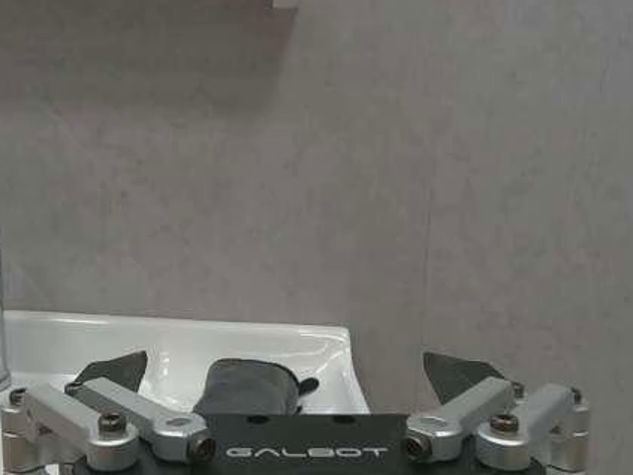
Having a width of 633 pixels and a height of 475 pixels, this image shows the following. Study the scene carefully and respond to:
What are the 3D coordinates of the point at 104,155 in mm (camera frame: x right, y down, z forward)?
(-247, -96, 658)

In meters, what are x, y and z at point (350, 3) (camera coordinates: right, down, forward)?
(0.038, -0.262, 0.657)

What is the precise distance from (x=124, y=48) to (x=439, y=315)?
0.48 metres

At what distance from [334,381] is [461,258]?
21.1 centimetres

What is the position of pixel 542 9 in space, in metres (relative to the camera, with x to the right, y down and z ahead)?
(0.251, -0.255, 0.674)

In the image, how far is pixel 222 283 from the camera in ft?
2.26

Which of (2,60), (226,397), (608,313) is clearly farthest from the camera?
(608,313)

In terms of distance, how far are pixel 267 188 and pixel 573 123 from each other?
358 millimetres

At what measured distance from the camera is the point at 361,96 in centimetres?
67.3

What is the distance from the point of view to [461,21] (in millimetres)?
669

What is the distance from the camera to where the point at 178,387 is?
63.8 centimetres

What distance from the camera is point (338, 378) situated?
636 mm

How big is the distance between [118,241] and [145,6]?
10.70 inches

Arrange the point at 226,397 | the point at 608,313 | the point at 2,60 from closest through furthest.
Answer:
1. the point at 226,397
2. the point at 2,60
3. the point at 608,313

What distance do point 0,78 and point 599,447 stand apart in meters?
0.85

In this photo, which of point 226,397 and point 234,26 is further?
point 234,26

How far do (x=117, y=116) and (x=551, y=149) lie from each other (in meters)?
0.50

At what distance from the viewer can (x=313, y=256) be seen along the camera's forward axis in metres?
0.69

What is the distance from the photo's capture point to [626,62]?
688mm

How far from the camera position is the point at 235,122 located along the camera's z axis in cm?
66.5

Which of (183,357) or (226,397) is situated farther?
(183,357)

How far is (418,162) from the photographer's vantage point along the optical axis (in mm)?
688
